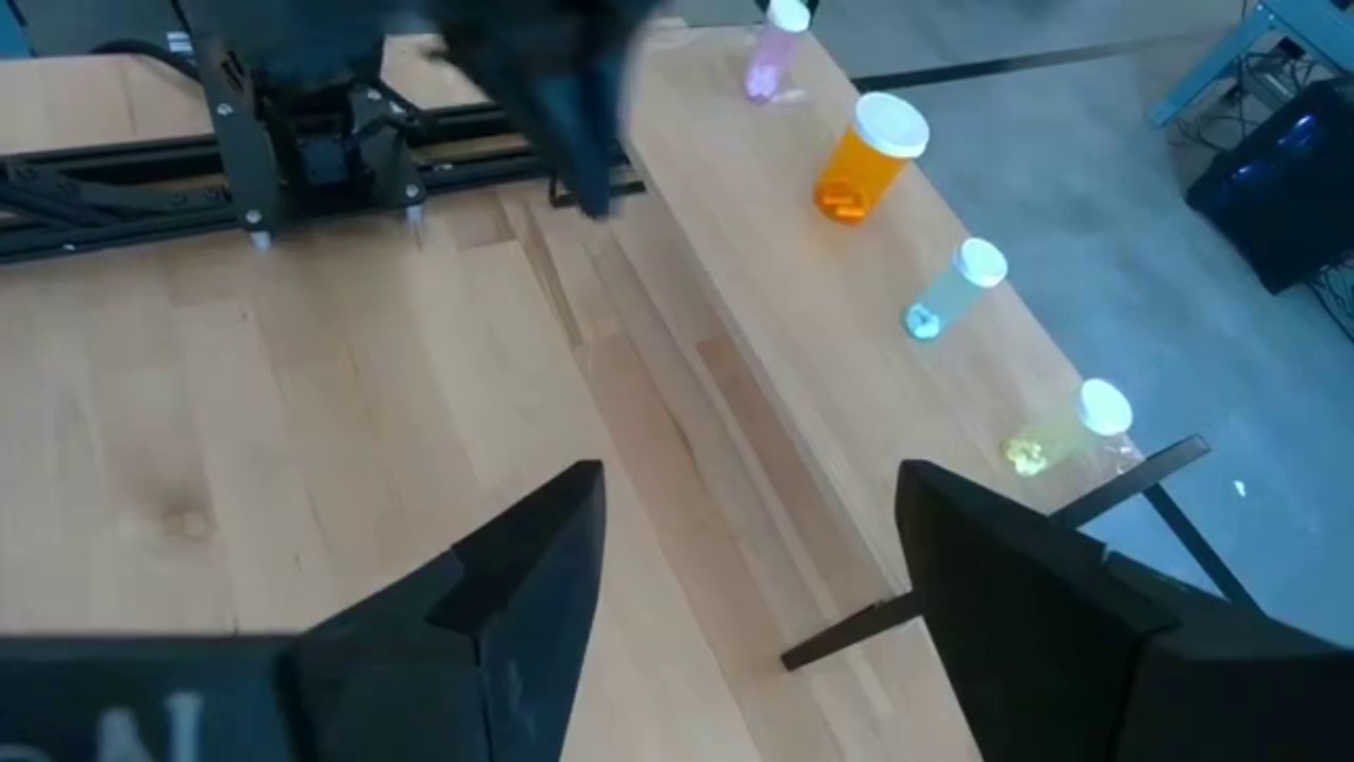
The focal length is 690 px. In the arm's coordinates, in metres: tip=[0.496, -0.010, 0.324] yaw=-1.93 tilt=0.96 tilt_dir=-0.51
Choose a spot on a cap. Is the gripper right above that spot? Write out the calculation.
Cap: pixel (980, 261)
Spot straight below the gripper: (565, 726)
Offset right in the image ≈ 0.177 m
Offset up in the image ≈ 0.199 m
Image right, in the arm's axes = (cos(yaw), sin(yaw)) = (cos(-1.93), sin(-1.93)) = (-0.352, -0.936)
Image up, in the arm's axes = (-sin(yaw), cos(yaw)) = (0.936, -0.352)
Move = offset right * image right + offset up * image up = 0.177 * (-0.352, -0.936) + 0.199 * (0.936, -0.352) = (0.124, -0.236) m
New position = tip + move = (0.496, -0.010) + (0.124, -0.236) = (0.620, -0.246) m
Distance to move = sqrt(0.124^2 + (-0.236)^2) = 0.267 m
Lined up (within 0.02 m)? 0.267 >= 0.02, so no
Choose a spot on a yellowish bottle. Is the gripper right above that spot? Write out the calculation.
Yellowish bottle: pixel (1092, 420)
Spot straight below the gripper: (565, 726)
Offset right in the image ≈ 0.219 m
Offset up in the image ≈ 0.114 m
Image right, in the arm's axes = (cos(yaw), sin(yaw)) = (cos(-1.93), sin(-1.93)) = (-0.352, -0.936)
Image up, in the arm's axes = (-sin(yaw), cos(yaw)) = (0.936, -0.352)
Move = offset right * image right + offset up * image up = 0.219 * (-0.352, -0.936) + 0.114 * (0.936, -0.352) = (0.030, -0.245) m
New position = tip + move = (0.496, -0.010) + (0.030, -0.245) = (0.526, -0.255) m
Distance to move = sqrt(0.030^2 + (-0.245)^2) = 0.247 m
Lined up (within 0.02 m)? 0.247 >= 0.02, so no
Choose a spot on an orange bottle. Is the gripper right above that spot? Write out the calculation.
Orange bottle: pixel (885, 138)
Spot straight below the gripper: (565, 726)
Offset right in the image ≈ 0.132 m
Offset up in the image ≈ 0.273 m
Image right, in the arm's axes = (cos(yaw), sin(yaw)) = (cos(-1.93), sin(-1.93)) = (-0.352, -0.936)
Image up, in the arm's axes = (-sin(yaw), cos(yaw)) = (0.936, -0.352)
Move = offset right * image right + offset up * image up = 0.132 * (-0.352, -0.936) + 0.273 * (0.936, -0.352) = (0.209, -0.220) m
New position = tip + move = (0.496, -0.010) + (0.209, -0.220) = (0.705, -0.230) m
Distance to move = sqrt(0.209^2 + (-0.220)^2) = 0.303 m
Lined up (within 0.02 m)? 0.303 >= 0.02, so no
